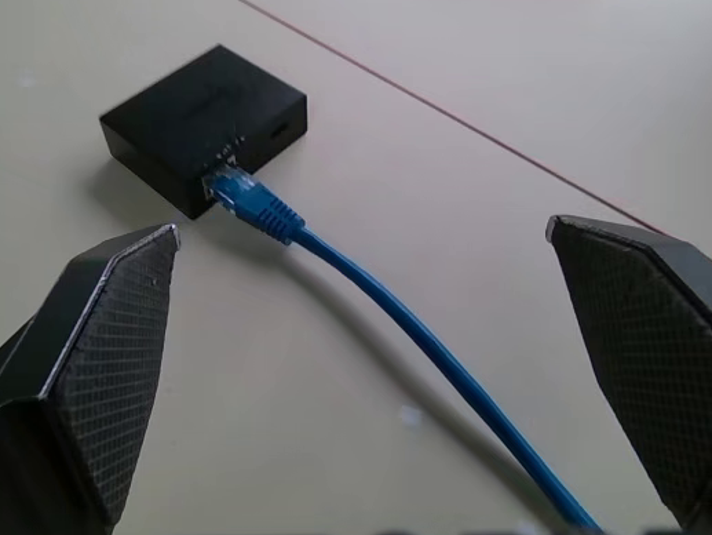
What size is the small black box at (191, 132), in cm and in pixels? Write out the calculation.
Actual size ~ 5.7 cm
Opposite edges: (138, 175), (268, 73)
Apparent size = sqrt((268 - 138)**2 + (175 - 73)**2) = 165 px
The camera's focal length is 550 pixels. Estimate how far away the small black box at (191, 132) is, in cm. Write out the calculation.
Distance = focal length * actual size / apparent size = 550 * 5.7 / 165 = 19.0 cm
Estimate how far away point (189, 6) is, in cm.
25.5
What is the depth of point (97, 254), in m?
0.081
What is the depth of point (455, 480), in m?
0.126
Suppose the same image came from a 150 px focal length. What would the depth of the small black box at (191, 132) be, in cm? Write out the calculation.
Distance = focal length * actual size / apparent size = 150 * 5.7 / 165 = 5.2 cm
